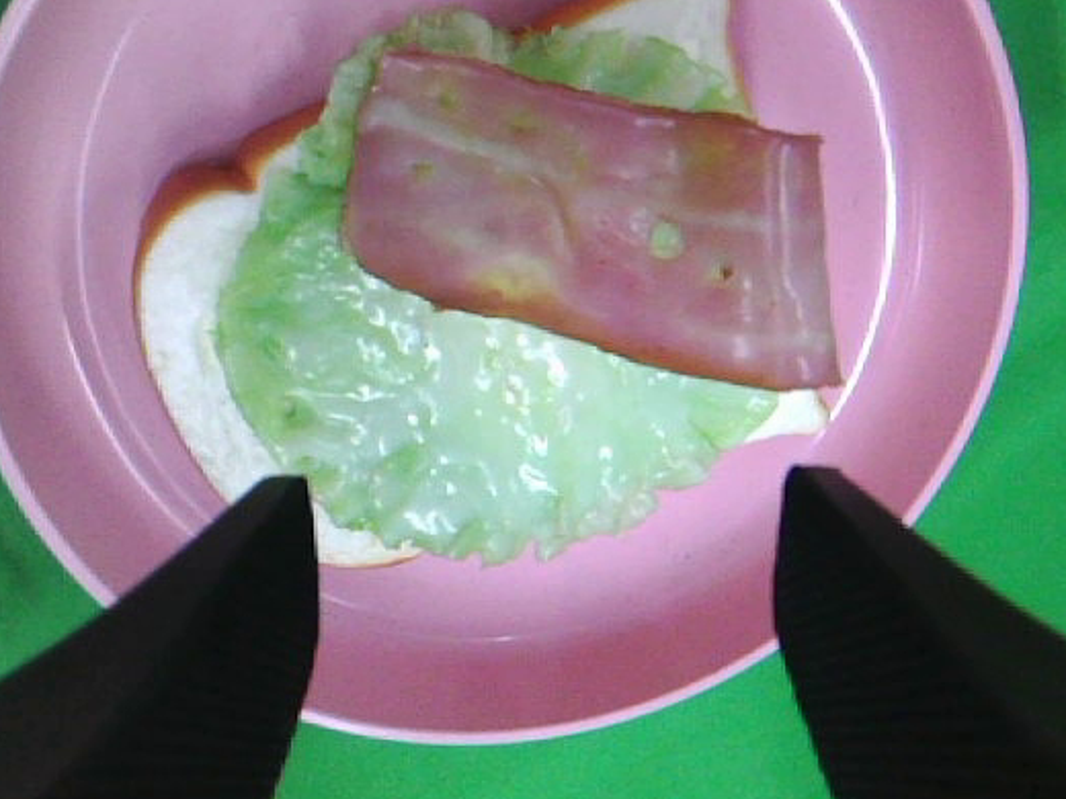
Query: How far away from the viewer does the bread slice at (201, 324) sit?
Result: Roughly 19.6 cm.
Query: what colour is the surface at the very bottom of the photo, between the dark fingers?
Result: bright green
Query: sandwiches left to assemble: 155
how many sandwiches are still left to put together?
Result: there are 155 sandwiches left to assemble.
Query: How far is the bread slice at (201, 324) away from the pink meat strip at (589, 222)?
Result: Roughly 7.9 cm.
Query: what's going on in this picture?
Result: a gripper's two dark fingers are over a pink plate holding a slice of bread topped with lettuce and a strip of bacon-like meat, all on a green surface.
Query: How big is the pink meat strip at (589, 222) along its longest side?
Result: Roughly 8.6 cm.
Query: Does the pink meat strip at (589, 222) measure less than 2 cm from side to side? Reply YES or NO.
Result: NO.
